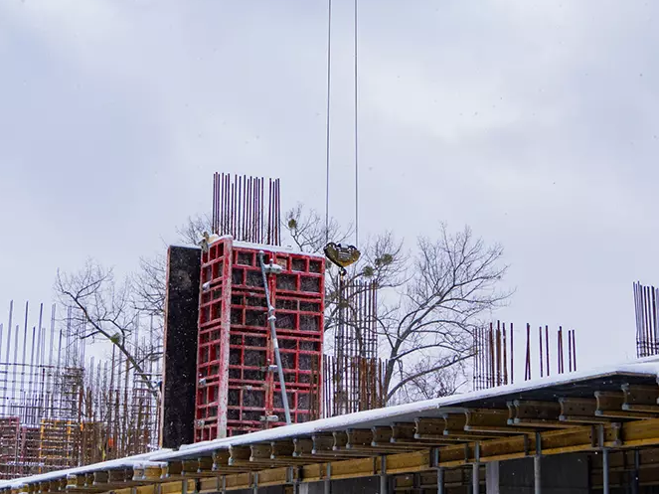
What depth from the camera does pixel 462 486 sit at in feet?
62.5

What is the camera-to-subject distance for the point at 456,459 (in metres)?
13.0

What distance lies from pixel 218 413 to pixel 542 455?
12970 millimetres

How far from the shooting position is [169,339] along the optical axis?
25051 mm

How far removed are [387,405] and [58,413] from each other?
1767 centimetres

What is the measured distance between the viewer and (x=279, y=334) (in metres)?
25.3

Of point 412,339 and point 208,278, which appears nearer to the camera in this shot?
point 208,278

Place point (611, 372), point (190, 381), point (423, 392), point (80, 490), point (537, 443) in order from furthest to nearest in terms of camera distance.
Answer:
point (423, 392), point (190, 381), point (80, 490), point (537, 443), point (611, 372)

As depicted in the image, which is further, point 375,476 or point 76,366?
point 76,366

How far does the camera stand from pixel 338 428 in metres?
12.4

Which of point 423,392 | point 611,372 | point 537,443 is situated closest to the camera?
point 611,372

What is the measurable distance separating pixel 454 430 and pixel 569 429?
106cm

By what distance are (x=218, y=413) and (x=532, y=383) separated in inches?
619

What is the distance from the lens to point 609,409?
32.3 ft

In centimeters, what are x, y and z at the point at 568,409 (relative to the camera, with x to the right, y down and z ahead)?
(192, 131, 1005)

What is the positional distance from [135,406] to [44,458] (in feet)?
31.3

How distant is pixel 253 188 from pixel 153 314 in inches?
640

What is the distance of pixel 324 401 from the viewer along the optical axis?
25.6 metres

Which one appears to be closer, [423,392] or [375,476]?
[375,476]

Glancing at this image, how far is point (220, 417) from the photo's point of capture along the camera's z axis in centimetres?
2397

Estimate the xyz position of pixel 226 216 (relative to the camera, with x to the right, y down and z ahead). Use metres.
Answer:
(-2.26, -0.68, 27.66)

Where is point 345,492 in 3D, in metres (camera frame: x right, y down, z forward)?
(0.21, 3.16, 16.22)

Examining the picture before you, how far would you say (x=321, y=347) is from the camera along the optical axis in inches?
1018
